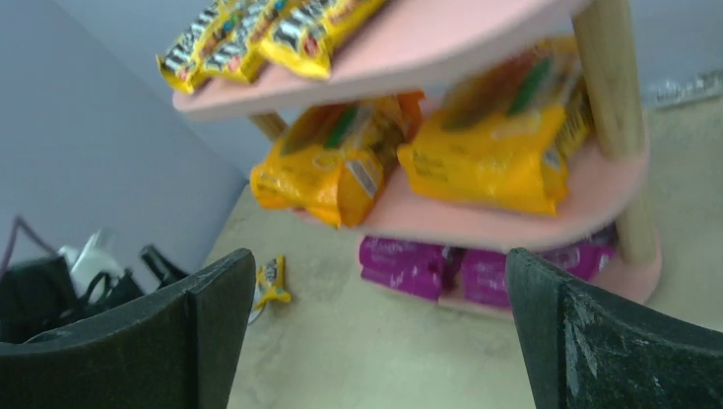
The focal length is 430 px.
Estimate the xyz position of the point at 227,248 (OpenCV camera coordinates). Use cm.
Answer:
(-27.4, 9.1, 88.9)

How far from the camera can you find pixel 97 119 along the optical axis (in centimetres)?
81.1

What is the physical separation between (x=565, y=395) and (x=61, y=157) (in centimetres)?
87.3

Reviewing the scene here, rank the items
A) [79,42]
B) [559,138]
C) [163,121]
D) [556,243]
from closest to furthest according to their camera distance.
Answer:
[559,138] < [556,243] < [79,42] < [163,121]

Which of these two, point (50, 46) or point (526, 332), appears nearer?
point (526, 332)

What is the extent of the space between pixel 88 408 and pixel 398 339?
1.658 ft

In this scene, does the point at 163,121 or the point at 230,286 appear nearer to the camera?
the point at 230,286

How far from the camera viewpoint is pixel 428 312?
1.783ft

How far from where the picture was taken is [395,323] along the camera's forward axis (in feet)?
1.842

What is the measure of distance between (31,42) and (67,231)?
31.9 centimetres

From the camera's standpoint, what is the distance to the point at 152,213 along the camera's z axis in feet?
2.851

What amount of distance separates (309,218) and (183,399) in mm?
374

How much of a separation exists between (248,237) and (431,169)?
62.6 cm

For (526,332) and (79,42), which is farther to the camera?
(79,42)

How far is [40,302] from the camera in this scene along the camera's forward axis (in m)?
0.429

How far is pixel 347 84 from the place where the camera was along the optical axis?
0.251m

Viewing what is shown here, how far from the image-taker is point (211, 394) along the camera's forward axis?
0.112 meters

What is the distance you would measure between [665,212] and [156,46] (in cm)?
84.1

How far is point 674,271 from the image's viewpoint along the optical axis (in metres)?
0.415

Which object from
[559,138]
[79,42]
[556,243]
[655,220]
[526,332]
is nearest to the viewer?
[526,332]

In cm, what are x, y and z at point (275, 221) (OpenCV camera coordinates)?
(-16.9, 3.4, 85.6)

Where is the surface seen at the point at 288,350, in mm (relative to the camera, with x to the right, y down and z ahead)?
(-108, 216, 634)

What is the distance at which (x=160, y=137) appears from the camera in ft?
2.971
